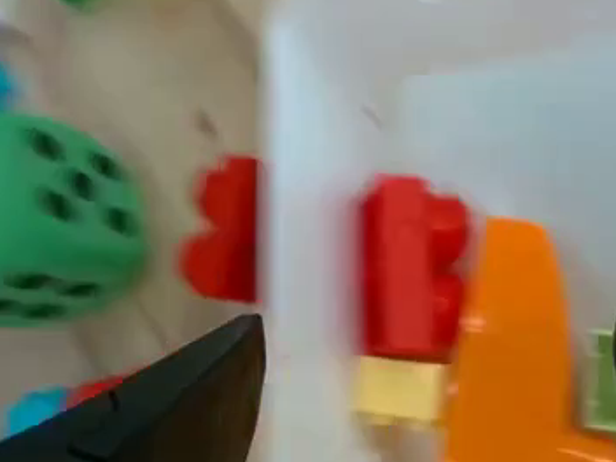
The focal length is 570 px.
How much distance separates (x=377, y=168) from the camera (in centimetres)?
24.9

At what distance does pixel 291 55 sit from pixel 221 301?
133 millimetres

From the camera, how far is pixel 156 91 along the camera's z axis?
0.33 m

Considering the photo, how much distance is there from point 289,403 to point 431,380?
50mm

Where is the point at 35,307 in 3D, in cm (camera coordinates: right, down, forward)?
(-12.7, 3.6, 29.1)

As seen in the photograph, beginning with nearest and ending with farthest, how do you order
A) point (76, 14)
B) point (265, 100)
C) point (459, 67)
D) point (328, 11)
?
1. point (328, 11)
2. point (459, 67)
3. point (265, 100)
4. point (76, 14)

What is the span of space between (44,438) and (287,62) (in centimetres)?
15.4

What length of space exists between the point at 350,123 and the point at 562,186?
8.9 cm

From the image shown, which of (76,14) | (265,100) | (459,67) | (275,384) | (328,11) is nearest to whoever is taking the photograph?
(275,384)

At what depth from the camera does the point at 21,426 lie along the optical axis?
0.937 ft

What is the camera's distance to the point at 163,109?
12.98 inches

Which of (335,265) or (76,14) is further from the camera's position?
(76,14)

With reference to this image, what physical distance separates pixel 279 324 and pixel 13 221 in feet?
0.45

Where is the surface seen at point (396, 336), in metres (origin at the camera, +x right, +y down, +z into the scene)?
(0.030, 0.036, 0.190)

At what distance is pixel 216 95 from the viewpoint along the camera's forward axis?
313 millimetres

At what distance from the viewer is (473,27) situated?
0.22 metres

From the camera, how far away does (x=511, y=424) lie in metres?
0.17

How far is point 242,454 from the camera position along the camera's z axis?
0.10 meters

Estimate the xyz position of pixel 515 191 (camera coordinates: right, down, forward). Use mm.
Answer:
(84, -16, 222)

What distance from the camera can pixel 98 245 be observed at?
27.6 cm

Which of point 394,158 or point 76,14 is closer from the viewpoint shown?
point 394,158

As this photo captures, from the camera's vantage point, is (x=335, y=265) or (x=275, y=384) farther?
(x=335, y=265)

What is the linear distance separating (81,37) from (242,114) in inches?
5.49
